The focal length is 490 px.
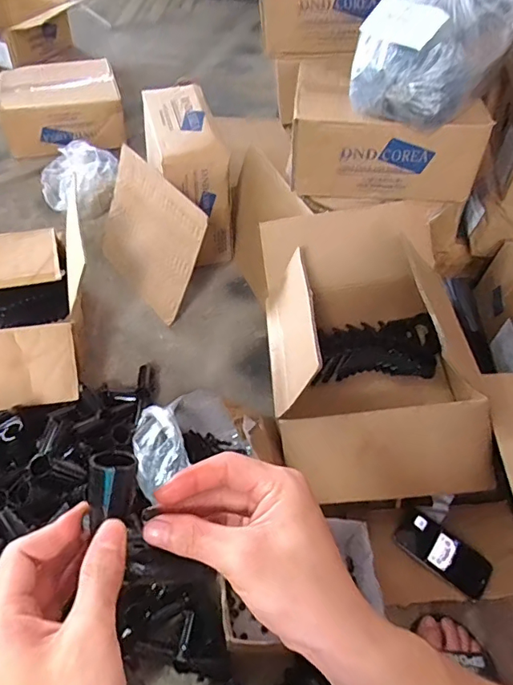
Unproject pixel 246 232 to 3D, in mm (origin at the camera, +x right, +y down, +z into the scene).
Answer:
(-24, -262, 1164)

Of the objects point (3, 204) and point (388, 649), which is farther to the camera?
point (3, 204)

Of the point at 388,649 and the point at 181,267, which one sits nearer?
the point at 388,649

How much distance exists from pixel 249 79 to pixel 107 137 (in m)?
0.766

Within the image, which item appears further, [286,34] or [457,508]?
[286,34]

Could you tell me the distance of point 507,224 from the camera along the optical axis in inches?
37.07

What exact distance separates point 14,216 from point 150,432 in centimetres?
79.0

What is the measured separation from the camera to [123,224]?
1.104 meters

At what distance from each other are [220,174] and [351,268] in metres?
0.333

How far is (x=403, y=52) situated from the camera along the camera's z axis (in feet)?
2.429

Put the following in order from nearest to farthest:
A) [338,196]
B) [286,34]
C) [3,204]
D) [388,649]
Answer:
[388,649]
[338,196]
[286,34]
[3,204]

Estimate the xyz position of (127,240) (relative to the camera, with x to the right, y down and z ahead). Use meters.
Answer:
(-0.294, -0.232, 1.111)

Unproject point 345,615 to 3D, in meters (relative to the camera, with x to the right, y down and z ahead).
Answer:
(0.048, 0.147, 0.264)

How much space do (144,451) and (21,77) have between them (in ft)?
4.180

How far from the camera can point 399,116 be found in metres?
0.788

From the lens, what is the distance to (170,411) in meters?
0.773

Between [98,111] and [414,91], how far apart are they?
0.998 metres

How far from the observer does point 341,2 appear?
948mm

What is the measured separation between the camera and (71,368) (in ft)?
2.766

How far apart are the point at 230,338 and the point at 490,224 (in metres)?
0.567

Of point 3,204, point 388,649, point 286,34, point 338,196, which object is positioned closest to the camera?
point 388,649

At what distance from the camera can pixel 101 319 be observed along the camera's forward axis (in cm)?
104.1

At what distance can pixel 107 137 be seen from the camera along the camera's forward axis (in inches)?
56.93
